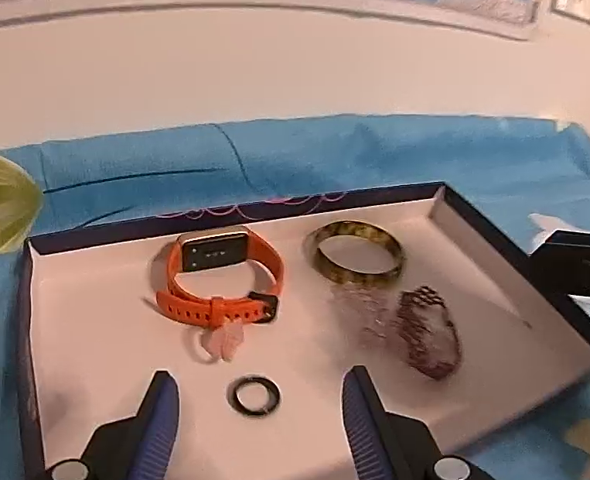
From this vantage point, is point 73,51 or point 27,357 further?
point 73,51

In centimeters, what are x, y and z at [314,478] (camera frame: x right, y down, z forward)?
(1.0, 10.0, 18.4)

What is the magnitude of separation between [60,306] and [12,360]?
0.043 metres

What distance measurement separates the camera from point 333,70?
1.248 feet

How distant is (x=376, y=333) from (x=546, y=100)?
17.53 inches

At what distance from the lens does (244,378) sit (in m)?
0.219

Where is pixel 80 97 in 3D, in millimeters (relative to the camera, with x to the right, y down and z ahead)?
(-150, -102, 302)

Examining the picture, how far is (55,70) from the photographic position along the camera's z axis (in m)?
0.283

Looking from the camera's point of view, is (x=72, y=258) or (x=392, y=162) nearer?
(x=72, y=258)

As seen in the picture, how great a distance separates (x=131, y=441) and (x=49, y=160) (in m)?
0.273

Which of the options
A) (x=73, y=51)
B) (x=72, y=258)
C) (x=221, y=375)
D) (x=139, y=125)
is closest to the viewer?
(x=221, y=375)

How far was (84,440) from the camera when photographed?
177 millimetres

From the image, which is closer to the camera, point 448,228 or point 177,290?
point 177,290

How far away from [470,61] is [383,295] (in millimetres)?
297

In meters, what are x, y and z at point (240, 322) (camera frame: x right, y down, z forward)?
(-0.027, 0.042, 0.240)

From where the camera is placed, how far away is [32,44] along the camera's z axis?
265 mm

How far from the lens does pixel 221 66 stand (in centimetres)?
33.7

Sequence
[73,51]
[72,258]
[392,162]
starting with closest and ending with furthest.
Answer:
1. [72,258]
2. [73,51]
3. [392,162]

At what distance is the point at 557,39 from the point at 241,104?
0.396 m

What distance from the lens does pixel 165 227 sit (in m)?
0.273

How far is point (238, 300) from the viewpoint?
23.9 cm

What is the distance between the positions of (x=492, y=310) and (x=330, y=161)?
181 millimetres

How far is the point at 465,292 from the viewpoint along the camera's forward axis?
0.298m
